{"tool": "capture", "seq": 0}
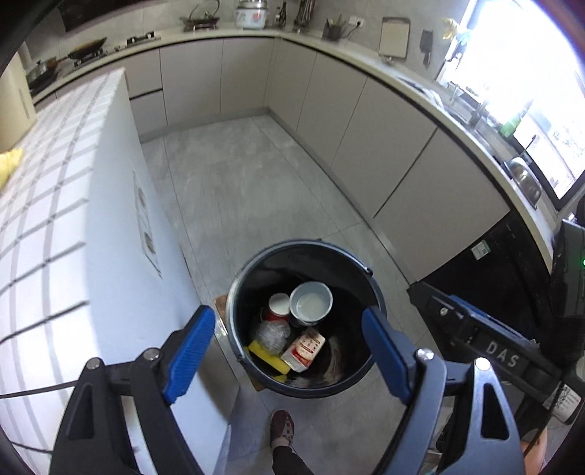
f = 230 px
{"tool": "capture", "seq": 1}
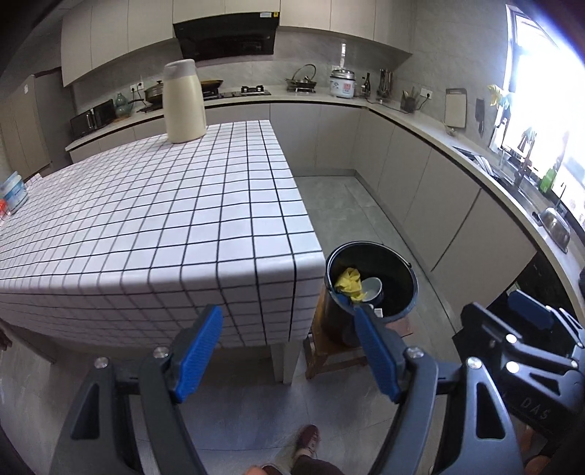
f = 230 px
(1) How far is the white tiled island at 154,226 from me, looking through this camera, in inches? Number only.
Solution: 12.0
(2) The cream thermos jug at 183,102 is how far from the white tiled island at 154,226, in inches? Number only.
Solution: 16.6
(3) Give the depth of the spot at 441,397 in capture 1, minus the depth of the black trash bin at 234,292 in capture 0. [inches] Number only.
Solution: 18.2
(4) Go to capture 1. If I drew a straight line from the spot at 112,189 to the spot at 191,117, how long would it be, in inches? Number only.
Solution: 11.8
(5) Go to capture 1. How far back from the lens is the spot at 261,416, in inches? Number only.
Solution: 31.0
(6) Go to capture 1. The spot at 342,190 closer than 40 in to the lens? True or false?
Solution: false
